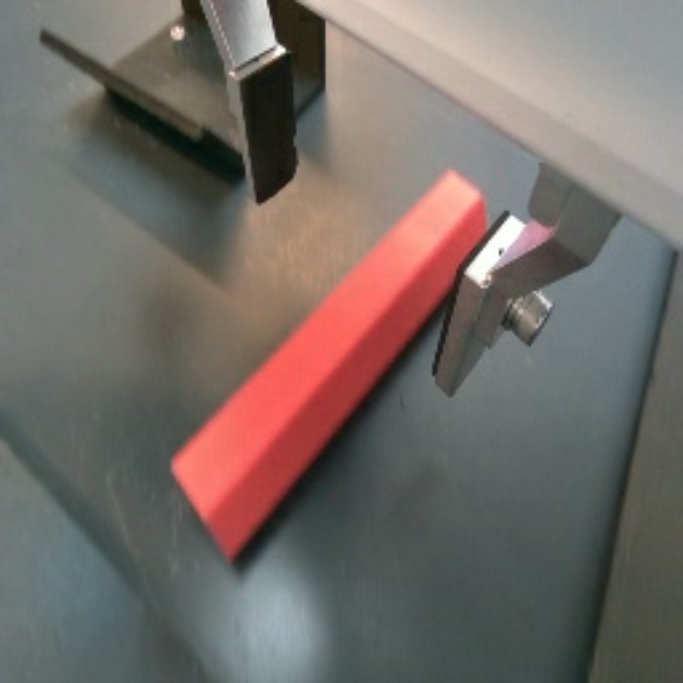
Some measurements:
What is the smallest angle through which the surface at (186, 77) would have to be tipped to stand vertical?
approximately 89 degrees

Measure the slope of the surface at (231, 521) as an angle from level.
approximately 60 degrees

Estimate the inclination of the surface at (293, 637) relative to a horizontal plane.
approximately 0 degrees

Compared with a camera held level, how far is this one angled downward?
approximately 55 degrees

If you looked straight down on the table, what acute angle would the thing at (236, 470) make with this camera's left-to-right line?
approximately 46 degrees

